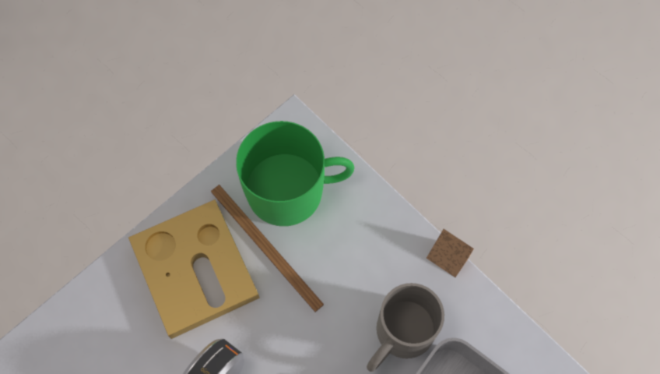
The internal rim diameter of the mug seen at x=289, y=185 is 9.7 cm.
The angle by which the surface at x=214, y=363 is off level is 20°.
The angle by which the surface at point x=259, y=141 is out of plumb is 1°.
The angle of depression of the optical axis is 68°.
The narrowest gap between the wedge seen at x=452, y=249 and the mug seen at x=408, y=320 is 5.0 cm.
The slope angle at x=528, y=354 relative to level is 0°.
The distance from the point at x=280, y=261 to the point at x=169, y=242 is 13.4 cm.
